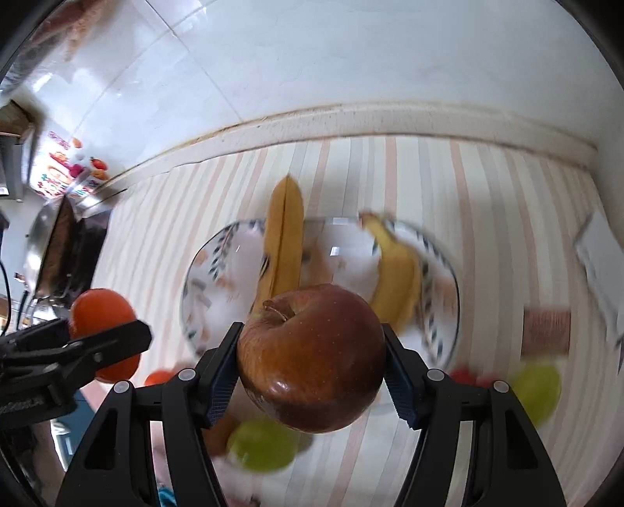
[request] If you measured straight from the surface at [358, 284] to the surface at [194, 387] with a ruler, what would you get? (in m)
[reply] 0.17 m
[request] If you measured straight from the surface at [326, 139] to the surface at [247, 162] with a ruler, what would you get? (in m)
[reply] 0.12 m
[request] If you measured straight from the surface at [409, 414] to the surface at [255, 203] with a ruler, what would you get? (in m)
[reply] 0.29 m
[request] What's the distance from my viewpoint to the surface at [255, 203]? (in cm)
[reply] 30 cm
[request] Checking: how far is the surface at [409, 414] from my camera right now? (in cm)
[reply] 6 cm
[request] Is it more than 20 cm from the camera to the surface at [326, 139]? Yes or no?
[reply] Yes
